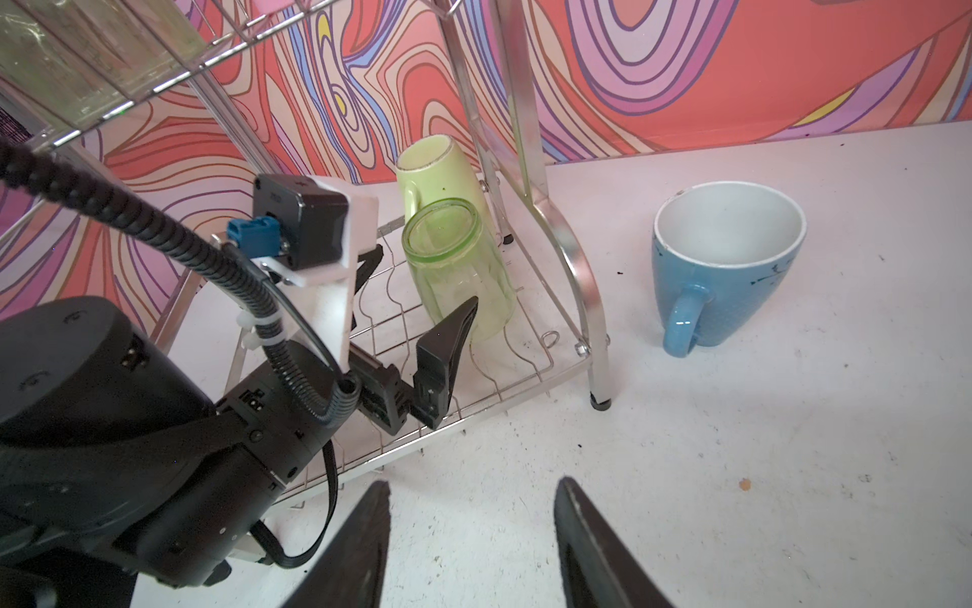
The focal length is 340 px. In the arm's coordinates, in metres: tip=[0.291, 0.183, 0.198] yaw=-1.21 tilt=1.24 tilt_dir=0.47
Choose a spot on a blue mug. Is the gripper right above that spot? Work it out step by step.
Blue mug: at (730, 229)
Where the gripper would land: (549, 580)
Offset right in the picture ≈ 0.184 m
Offset up in the picture ≈ 0.189 m
Picture right, in the arm's axes = (cos(yaw), sin(yaw)) = (cos(-1.21), sin(-1.21)) = (0.353, -0.936)
Picture up, in the arm's axes = (-sin(yaw), cos(yaw)) = (0.936, 0.353)
Move = offset right × picture right + offset up × picture up = 0.184 × (0.353, -0.936) + 0.189 × (0.936, 0.353) = (0.242, -0.106) m
New position = tip + move = (0.291, 0.183) + (0.242, -0.106) = (0.533, 0.077) m
Distance to move = √(0.242² + (-0.106)²) = 0.264 m
Lined up (within 0.02 m)? 0.264 ≥ 0.02, so no
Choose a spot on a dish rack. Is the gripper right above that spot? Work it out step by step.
Dish rack: at (521, 349)
Where the gripper would land: (549, 580)
Offset right in the picture ≈ 0.004 m
Offset up in the picture ≈ 0.171 m
Picture right, in the arm's axes = (cos(yaw), sin(yaw)) = (cos(-1.21), sin(-1.21)) = (0.353, -0.936)
Picture up, in the arm's axes = (-sin(yaw), cos(yaw)) = (0.936, 0.353)
Move = offset right × picture right + offset up × picture up = 0.004 × (0.353, -0.936) + 0.171 × (0.936, 0.353) = (0.161, 0.057) m
New position = tip + move = (0.291, 0.183) + (0.161, 0.057) = (0.452, 0.240) m
Distance to move = √(0.161² + 0.057²) = 0.171 m
Lined up (within 0.02 m)? 0.171 ≥ 0.02, so no
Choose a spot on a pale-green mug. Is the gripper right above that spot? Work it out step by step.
Pale-green mug: at (433, 169)
Where the gripper would land: (549, 580)
Offset right in the picture ≈ -0.035 m
Offset up in the picture ≈ 0.254 m
Picture right, in the arm's axes = (cos(yaw), sin(yaw)) = (cos(-1.21), sin(-1.21)) = (0.353, -0.936)
Picture up, in the arm's axes = (-sin(yaw), cos(yaw)) = (0.936, 0.353)
Move = offset right × picture right + offset up × picture up = -0.035 × (0.353, -0.936) + 0.254 × (0.936, 0.353) = (0.225, 0.122) m
New position = tip + move = (0.291, 0.183) + (0.225, 0.122) = (0.516, 0.305) m
Distance to move = √(0.225² + 0.122²) = 0.256 m
Lined up (within 0.02 m)? 0.256 ≥ 0.02, so no
